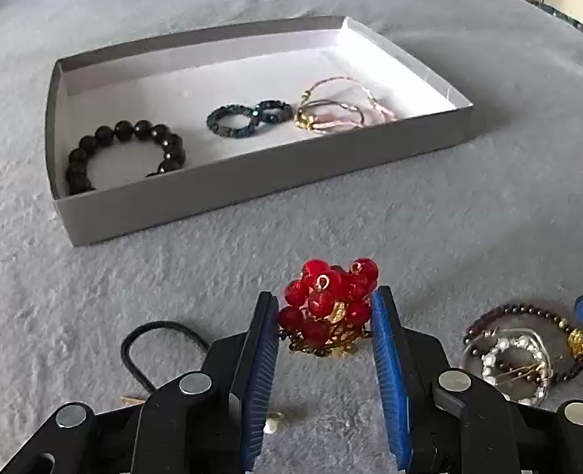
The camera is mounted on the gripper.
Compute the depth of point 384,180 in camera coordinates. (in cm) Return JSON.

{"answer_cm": 27.2}

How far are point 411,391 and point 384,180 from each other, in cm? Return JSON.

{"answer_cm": 21.0}

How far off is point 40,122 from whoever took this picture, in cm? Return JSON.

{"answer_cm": 28.8}

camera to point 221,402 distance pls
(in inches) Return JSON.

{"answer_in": 3.2}

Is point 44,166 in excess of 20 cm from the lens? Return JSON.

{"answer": true}

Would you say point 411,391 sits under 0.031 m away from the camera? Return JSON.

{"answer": false}

